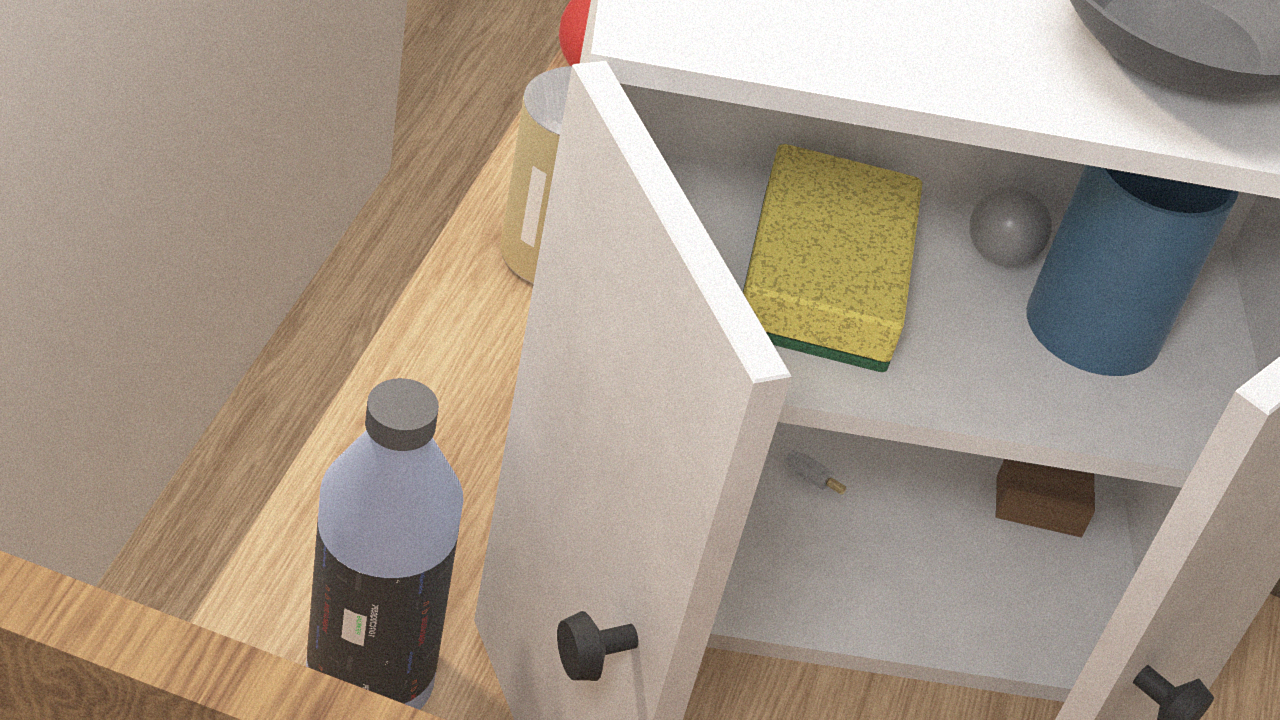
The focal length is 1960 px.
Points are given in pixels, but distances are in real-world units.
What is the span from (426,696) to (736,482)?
32.5 centimetres

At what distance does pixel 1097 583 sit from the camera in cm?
106.5

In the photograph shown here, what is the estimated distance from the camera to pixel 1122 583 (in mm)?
1068

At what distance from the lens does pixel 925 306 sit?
94.1 cm

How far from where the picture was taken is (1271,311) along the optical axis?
945mm

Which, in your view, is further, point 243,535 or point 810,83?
point 243,535

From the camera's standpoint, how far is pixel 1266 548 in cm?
84.2

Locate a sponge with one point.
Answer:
(834, 257)

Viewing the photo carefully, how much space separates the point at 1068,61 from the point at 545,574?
12.39 inches

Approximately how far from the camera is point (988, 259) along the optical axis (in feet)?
3.15

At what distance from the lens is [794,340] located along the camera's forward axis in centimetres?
90.0

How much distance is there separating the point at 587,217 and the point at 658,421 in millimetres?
89

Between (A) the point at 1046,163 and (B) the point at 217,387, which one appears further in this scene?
(B) the point at 217,387

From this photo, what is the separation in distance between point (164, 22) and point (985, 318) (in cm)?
88.1

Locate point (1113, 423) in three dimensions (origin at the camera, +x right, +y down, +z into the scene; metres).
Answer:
(0.219, 0.029, 0.905)

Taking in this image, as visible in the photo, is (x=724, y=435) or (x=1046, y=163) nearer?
(x=724, y=435)

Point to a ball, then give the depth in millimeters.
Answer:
[1010,226], 944 millimeters

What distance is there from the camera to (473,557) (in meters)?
1.02

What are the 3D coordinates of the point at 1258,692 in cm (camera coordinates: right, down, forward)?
(32.9, 17.7, 104.5)
